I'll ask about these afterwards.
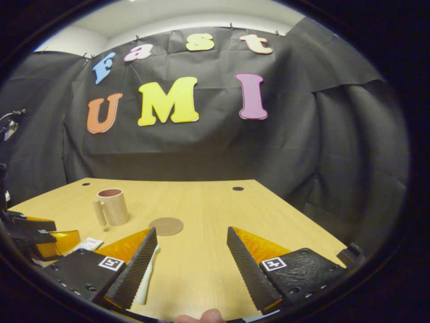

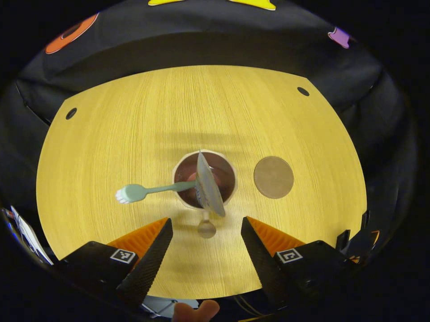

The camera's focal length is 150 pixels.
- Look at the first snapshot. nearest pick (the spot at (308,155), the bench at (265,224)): The bench at (265,224)
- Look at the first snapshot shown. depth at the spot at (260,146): 711 mm
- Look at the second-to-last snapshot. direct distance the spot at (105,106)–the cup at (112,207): 832 mm
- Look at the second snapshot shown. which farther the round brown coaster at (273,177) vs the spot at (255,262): The round brown coaster at (273,177)
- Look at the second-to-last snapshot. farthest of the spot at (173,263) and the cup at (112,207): The cup at (112,207)
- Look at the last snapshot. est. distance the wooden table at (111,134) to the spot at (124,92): 158 mm
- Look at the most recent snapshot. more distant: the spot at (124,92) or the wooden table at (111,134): The spot at (124,92)
